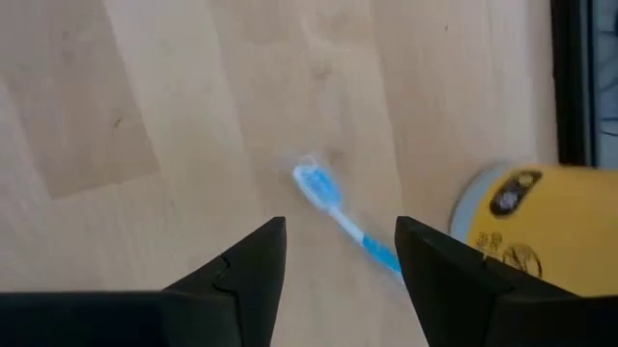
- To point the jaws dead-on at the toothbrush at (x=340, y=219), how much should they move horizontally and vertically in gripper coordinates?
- 0.008 m to the right, then 0.036 m down.
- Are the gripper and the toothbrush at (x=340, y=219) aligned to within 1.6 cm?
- No.
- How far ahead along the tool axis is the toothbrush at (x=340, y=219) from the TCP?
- 0.073 m.
